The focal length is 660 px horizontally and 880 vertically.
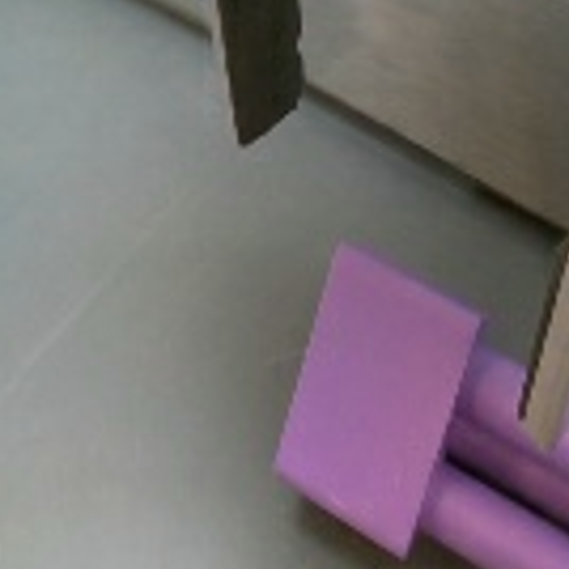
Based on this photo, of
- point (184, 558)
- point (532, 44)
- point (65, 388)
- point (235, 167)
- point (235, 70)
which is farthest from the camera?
point (235, 167)

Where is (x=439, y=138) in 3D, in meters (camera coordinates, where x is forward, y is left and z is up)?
(0.269, -0.063, 0.045)

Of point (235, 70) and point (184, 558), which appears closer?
point (235, 70)

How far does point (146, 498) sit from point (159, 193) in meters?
0.106

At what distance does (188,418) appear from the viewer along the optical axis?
21.9cm

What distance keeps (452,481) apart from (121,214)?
0.522 feet

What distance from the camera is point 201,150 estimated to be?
0.951ft

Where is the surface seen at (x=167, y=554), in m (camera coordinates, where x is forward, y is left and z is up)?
(0.193, 0.034, -0.059)

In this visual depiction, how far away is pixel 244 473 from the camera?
0.206 metres

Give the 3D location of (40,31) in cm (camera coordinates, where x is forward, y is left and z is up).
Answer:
(34.2, 11.6, 9.0)

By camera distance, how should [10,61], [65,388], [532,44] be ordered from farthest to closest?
[10,61] > [532,44] > [65,388]

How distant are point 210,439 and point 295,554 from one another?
41 millimetres

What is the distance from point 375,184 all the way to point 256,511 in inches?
4.76

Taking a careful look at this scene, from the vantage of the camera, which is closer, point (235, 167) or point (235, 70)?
point (235, 70)

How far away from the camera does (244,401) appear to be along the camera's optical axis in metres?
0.221

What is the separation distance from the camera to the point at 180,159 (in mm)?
288

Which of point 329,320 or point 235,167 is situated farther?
point 235,167

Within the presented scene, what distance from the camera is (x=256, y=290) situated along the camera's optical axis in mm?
246

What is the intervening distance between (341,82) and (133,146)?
0.297 feet

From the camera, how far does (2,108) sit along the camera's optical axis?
0.311m

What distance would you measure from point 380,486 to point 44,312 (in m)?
0.137

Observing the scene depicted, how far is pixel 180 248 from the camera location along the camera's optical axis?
26.0 centimetres

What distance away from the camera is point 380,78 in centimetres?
28.3
